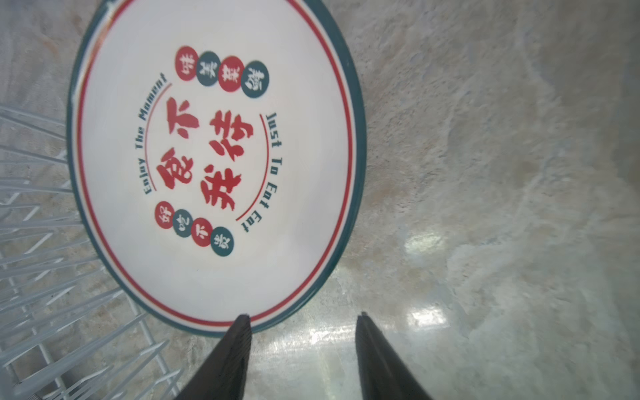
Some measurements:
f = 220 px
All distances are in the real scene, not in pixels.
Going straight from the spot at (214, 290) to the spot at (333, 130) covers 12.1 centimetres.
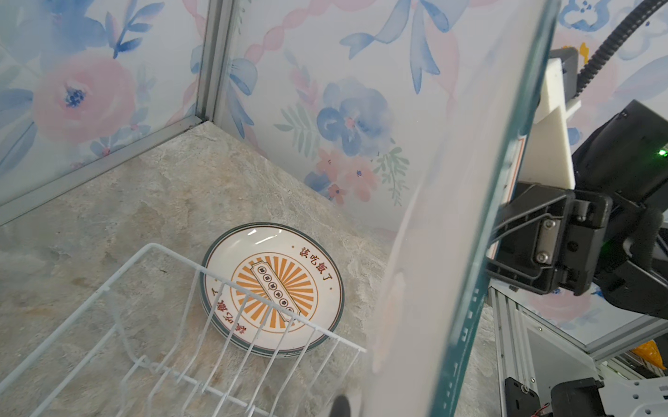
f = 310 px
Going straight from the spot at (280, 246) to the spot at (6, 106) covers 33.1 centimetres.
